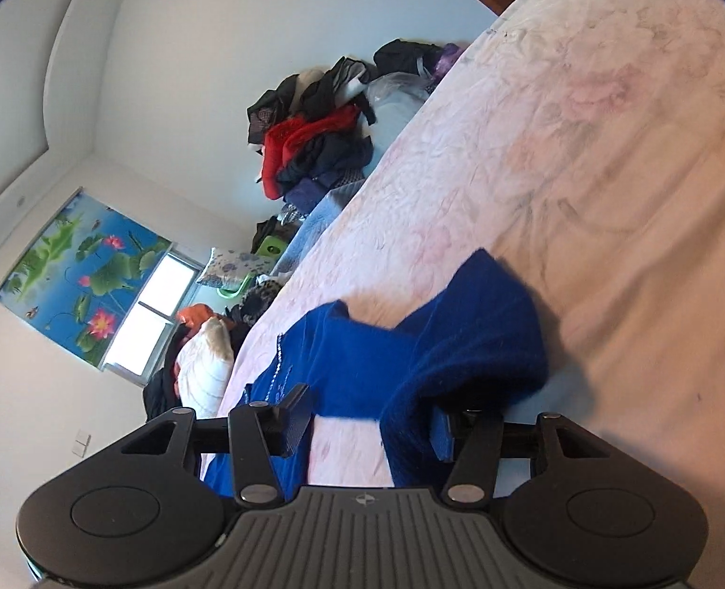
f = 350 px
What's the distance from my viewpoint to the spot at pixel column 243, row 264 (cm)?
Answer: That's 248.7 cm.
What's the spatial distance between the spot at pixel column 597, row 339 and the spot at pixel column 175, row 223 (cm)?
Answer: Around 323.9 cm.
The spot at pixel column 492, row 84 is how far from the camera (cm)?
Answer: Somewhere near 30.1 cm.
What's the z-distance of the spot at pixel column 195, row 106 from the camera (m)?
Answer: It's about 2.183 m away.
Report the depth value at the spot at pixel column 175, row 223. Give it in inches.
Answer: Approximately 108.8 in.
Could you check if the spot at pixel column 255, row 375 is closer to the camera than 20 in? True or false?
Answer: False
